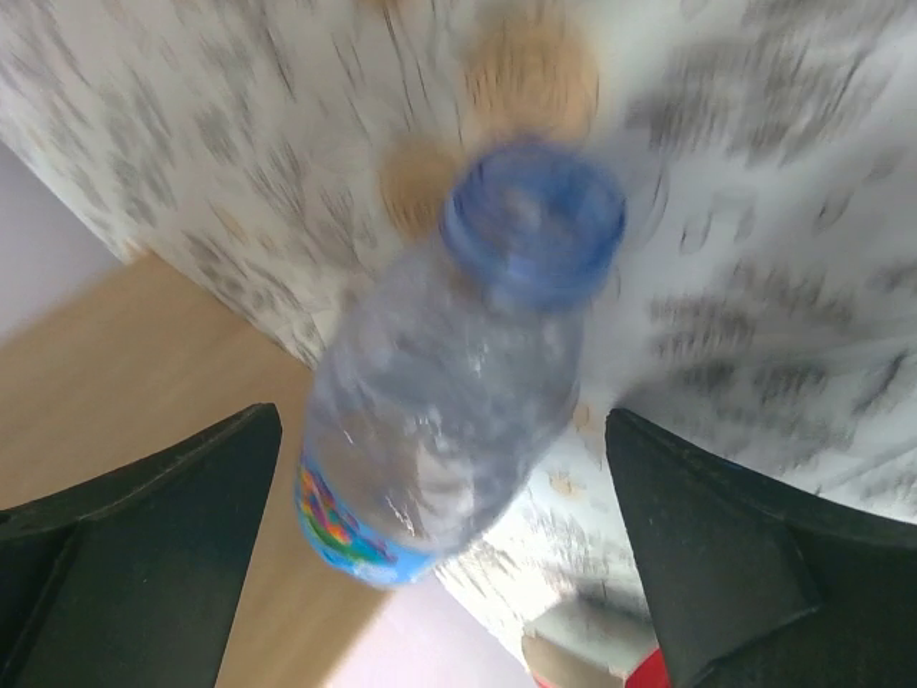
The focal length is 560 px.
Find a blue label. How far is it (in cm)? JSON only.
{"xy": [346, 543], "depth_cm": 16.2}
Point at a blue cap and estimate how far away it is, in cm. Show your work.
Position in the image: (533, 221)
Edge pixels: (455, 189), (612, 254)
Apparent span = sqrt((612 - 455)^2 + (254 - 189)^2) = 170 px
Real span ≈ 3.1 cm
Distance from the camera = focal length * real span / apparent span = 560 * 3.1 / 170 = 10.2 cm
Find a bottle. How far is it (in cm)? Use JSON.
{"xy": [393, 493], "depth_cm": 14.9}
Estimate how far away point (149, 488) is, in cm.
8.9
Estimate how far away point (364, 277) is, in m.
0.178
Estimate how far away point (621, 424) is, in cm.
13.9
